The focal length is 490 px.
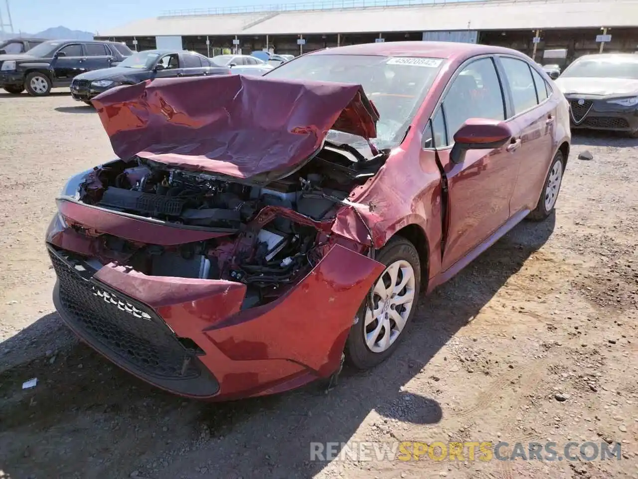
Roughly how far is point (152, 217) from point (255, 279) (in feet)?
2.34

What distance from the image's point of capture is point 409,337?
3201mm

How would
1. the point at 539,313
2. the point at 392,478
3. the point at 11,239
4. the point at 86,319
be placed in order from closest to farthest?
the point at 392,478
the point at 86,319
the point at 539,313
the point at 11,239

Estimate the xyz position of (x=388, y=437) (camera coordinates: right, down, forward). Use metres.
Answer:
(0.34, 0.98, 2.40)

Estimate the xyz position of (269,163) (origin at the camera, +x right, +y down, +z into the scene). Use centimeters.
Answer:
(-25, -38, 245)

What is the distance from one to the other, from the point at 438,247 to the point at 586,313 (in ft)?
4.51

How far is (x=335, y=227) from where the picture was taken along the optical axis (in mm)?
2281

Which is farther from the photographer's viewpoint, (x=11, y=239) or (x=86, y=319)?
(x=11, y=239)

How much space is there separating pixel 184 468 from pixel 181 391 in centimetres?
35

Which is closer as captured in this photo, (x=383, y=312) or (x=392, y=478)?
(x=392, y=478)

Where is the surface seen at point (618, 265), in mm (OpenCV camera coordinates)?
(2628, 225, 4266)

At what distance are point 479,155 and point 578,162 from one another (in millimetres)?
5491

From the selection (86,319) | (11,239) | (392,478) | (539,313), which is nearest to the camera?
(392,478)

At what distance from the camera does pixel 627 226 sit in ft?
16.7

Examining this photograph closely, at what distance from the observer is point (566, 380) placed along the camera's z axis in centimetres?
284

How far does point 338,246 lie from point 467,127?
1.24 meters

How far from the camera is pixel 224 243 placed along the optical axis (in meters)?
2.37

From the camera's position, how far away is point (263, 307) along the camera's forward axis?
7.04 feet

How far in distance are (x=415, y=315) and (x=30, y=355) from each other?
2479 mm

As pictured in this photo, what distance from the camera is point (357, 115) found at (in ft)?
8.46

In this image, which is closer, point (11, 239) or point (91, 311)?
point (91, 311)

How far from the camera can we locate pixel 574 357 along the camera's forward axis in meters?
3.06

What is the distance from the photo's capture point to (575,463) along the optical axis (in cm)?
230
